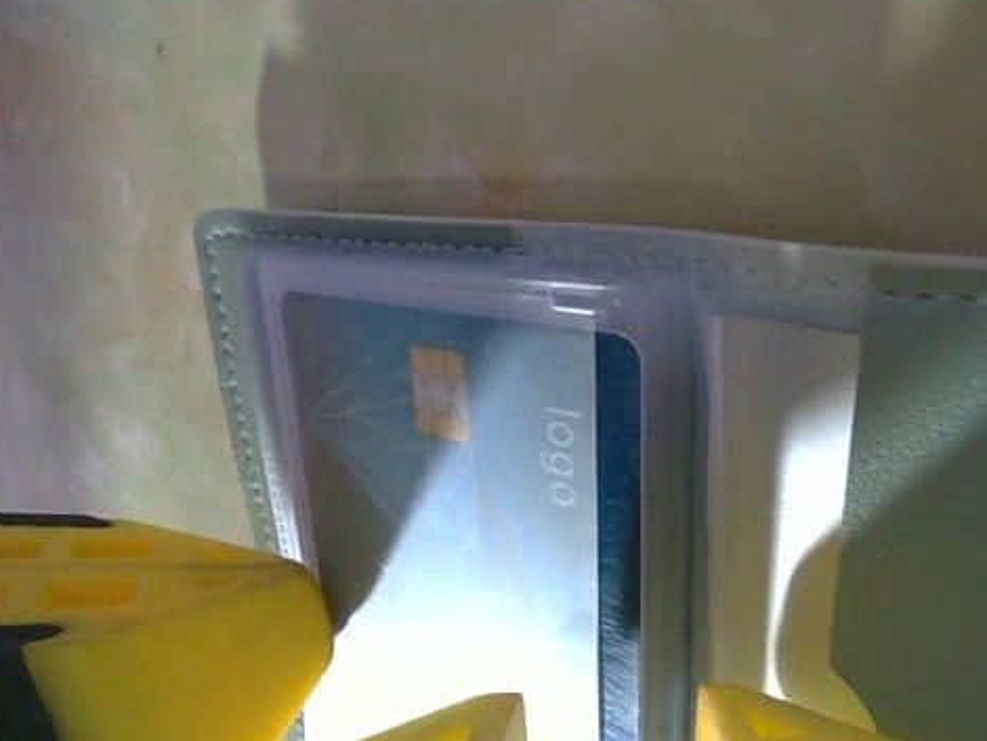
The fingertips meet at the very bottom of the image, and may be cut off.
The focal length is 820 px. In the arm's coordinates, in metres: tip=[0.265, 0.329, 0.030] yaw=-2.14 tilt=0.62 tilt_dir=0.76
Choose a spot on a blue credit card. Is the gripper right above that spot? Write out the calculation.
Blue credit card: pixel (488, 513)
Where the gripper would land: (626, 713)
Error right in the image ≈ -0.018 m
Error up in the image ≈ 0.023 m
Image right, in the arm's axes = (cos(yaw), sin(yaw)) = (cos(-2.14), sin(-2.14)) = (-0.539, -0.842)
Image up, in the arm's axes = (-sin(yaw), cos(yaw)) = (0.842, -0.539)
Move = error right × image right + error up × image up = -0.018 × (-0.539, -0.842) + 0.023 × (0.842, -0.539) = (0.029, 0.003) m
Target = tip + move = (0.265, 0.329) + (0.029, 0.003) = (0.294, 0.332) m
Length of the move = √(0.029² + 0.003²) = 0.029 m
Lined up (within 0.02 m)? 0.029 ≥ 0.02, so no
